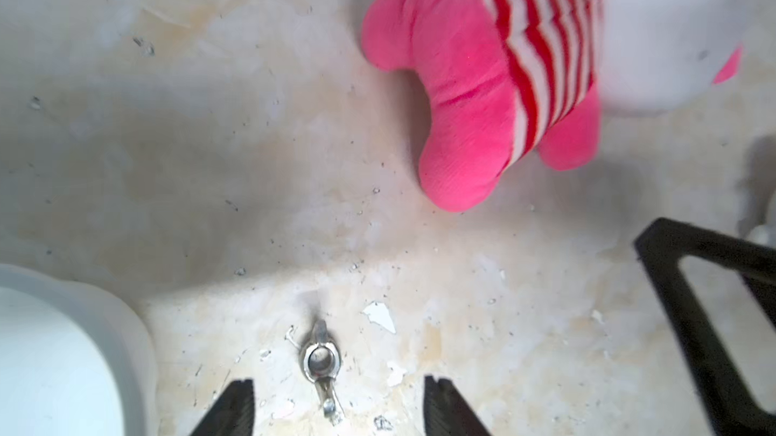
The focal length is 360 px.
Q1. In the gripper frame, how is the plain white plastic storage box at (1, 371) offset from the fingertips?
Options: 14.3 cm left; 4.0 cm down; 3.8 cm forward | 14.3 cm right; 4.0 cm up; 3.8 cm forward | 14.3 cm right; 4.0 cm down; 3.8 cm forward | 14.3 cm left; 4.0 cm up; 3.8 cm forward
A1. 14.3 cm left; 4.0 cm down; 3.8 cm forward

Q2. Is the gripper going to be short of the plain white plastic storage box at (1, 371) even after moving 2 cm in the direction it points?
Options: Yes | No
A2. Yes

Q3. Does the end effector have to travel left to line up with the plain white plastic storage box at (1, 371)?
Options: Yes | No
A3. Yes

